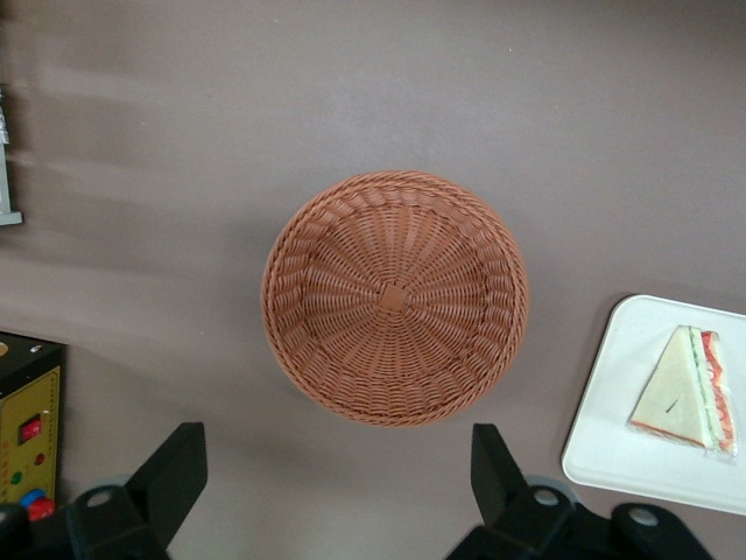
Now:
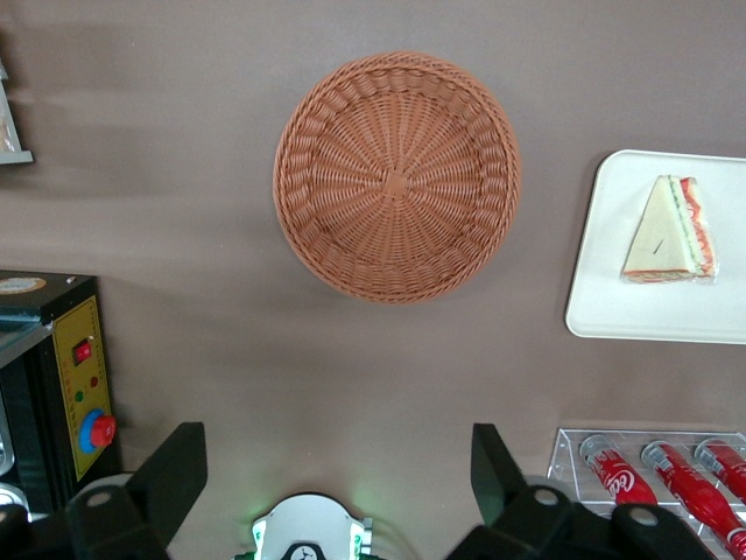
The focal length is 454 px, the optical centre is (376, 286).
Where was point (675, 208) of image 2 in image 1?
[694, 366]
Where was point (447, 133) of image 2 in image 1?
[454, 254]
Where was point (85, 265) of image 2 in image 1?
[57, 332]
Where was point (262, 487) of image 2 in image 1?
out of view
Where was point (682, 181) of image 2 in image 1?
[703, 335]
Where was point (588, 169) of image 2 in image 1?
[602, 308]
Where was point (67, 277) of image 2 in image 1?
[33, 344]
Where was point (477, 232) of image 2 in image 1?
[475, 360]
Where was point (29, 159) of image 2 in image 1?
[18, 220]
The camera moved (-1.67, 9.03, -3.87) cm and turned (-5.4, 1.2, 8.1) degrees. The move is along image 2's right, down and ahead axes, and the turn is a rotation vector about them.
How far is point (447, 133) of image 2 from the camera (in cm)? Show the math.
Match in image 1: (454, 254)
Lens distortion: small
Without the rotation = (454, 254) rotated by (5.4, -1.2, -8.1) degrees = (437, 201)
Disparity in y = 201 - 133 = 68 px
Pixels from centre = 201 - 286 = -85 px
Depth = (focal length * move down - pixels from centre * move ahead) / disparity = (454 * 9.03 - (-85) * (-3.87)) / 68 = (4099.62 - 328.95) / 68 = 3770.67 / 68 = 55.5 cm
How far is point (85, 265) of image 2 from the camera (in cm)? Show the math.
Match in image 1: (57, 332)
Lens distortion: small
Without the rotation = (57, 332) rotated by (5.4, -1.2, -8.1) degrees = (53, 335)
Disparity in y = 335 - 265 = 70 px
Pixels from centre = 335 - 286 = 49 px
Depth = (focal length * move down - pixels from centre * move ahead) / disparity = (454 * 9.03 - 49 * (-3.87)) / 70 = (4099.62 - (-189.63)) / 70 = 4289.25 / 70 = 61.3 cm
